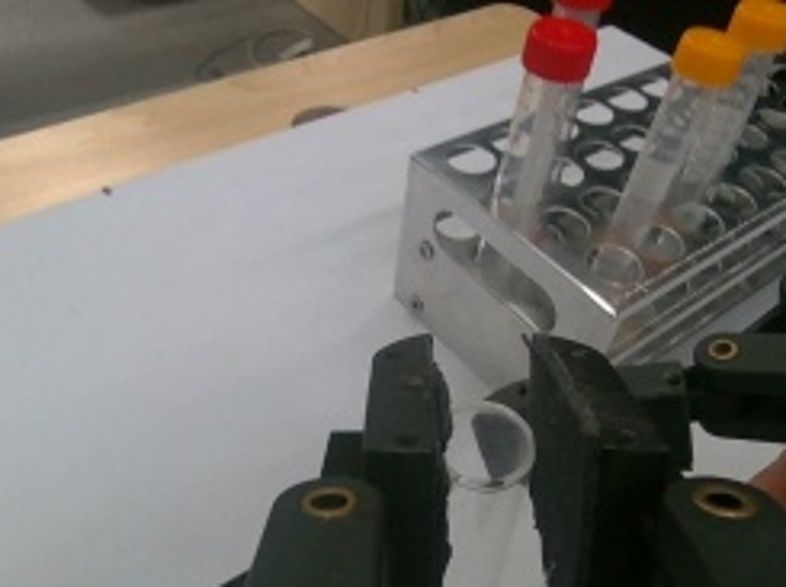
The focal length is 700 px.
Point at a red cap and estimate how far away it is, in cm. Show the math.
Location: (563, 40)
Endpoints: (526, 41), (591, 58)
Size in pixels = √((591 - 526)² + (58 - 41)²) = 67 px
Actual size ≈ 2.0 cm
Distance from the camera = focal length × actual size / size in pixels = 700 × 2.0 / 67 = 20.9 cm
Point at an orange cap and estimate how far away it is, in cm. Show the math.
Location: (710, 56)
Endpoints: (677, 45), (740, 68)
Size in pixels = √((740 - 677)² + (68 - 45)²) = 67 px
Actual size ≈ 2.1 cm
Distance from the camera = focal length × actual size / size in pixels = 700 × 2.1 / 67 = 21.9 cm
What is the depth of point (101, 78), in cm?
170.5
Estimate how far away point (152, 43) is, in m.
1.840
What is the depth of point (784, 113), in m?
0.307
